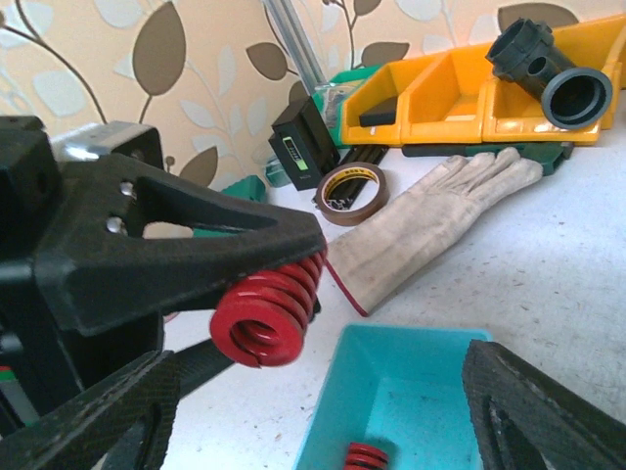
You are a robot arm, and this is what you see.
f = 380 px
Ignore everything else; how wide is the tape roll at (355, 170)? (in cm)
approximately 9.6 cm
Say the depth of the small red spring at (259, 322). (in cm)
approximately 12.4 cm
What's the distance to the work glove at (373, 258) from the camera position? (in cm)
approximately 41.6 cm
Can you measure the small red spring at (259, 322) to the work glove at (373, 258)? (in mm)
approximately 305 mm
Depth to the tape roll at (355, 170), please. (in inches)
approximately 21.1 in
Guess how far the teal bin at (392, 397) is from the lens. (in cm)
approximately 30.8 cm
